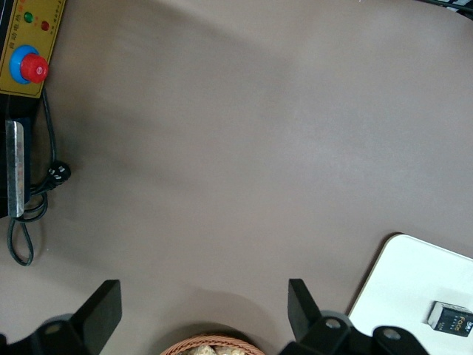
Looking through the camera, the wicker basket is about 52 centimeters away.
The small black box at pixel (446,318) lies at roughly 53 centimeters from the camera.
